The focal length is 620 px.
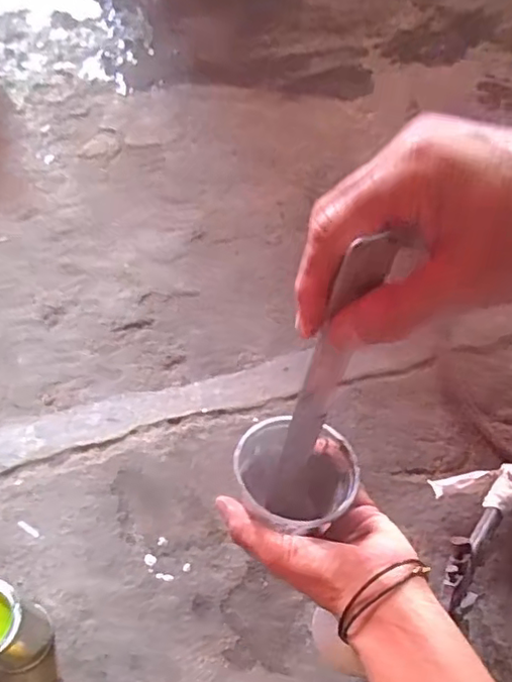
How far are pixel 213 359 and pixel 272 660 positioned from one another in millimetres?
431

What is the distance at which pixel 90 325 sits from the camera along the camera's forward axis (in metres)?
0.936

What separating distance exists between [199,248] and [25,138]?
1.241 feet

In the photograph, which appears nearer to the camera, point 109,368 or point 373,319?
point 373,319

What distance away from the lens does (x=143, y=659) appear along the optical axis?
0.611m

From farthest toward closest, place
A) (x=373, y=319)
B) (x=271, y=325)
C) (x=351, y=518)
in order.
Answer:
(x=271, y=325) > (x=351, y=518) > (x=373, y=319)

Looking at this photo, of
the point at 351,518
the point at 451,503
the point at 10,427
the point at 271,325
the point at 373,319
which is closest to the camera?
the point at 373,319

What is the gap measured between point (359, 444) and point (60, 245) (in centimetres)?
56.0

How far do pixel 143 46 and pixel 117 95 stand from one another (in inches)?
5.27

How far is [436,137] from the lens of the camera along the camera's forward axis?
0.937 feet

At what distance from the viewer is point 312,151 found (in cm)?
111.7

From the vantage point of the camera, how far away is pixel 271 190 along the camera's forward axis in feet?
3.530

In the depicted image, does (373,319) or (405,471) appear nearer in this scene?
(373,319)

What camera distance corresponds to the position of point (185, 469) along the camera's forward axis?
0.740 meters

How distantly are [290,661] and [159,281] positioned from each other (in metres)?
0.586

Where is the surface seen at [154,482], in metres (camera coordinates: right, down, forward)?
(-0.123, 0.176, 0.730)

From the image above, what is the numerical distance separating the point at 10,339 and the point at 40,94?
51.1 cm

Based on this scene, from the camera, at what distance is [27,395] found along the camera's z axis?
0.860 m

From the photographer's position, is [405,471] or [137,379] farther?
[137,379]

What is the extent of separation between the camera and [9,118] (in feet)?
3.907

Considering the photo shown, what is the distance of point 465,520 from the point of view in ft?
2.300

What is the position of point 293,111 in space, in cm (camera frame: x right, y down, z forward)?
(6.6, -36.2, 119.0)

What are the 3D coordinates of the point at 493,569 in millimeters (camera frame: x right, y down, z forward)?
(272, 263, 662)
